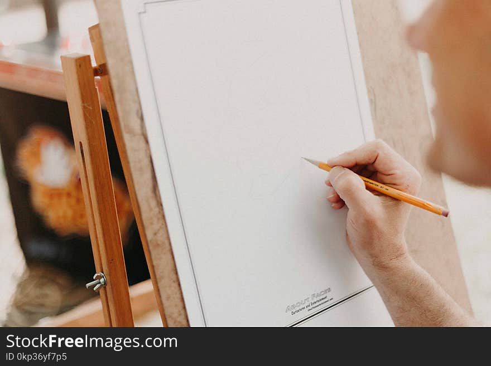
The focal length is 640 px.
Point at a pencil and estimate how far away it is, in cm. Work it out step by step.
Position in the image: (391, 192)
Edges: (303, 157), (448, 214)
Span in the image = √((448 − 303)² + (214 − 157)²) = 156 px
Actual span ≈ 17.0 cm
Depth = focal length × actual span / span in the image = 640 × 17.0 / 156 = 69.7 cm
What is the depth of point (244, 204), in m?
0.68
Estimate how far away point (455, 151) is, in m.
0.95
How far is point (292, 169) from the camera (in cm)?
71.6
